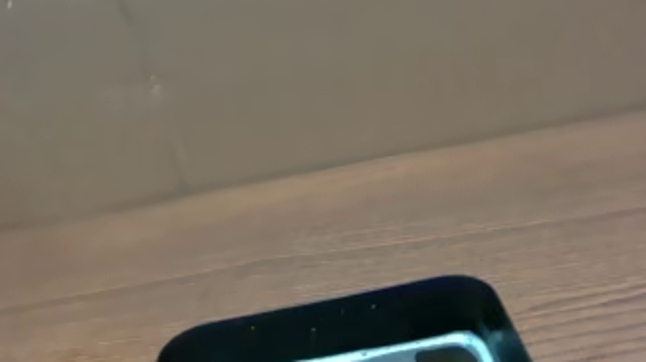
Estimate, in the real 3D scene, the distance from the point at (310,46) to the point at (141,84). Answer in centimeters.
About 16.2 centimeters
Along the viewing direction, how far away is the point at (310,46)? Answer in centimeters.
About 58.3 centimeters
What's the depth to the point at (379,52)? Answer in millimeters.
About 585 millimeters
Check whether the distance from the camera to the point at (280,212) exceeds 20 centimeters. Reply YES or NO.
YES
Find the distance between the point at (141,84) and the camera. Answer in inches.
About 23.5 inches
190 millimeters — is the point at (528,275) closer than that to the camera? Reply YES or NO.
NO
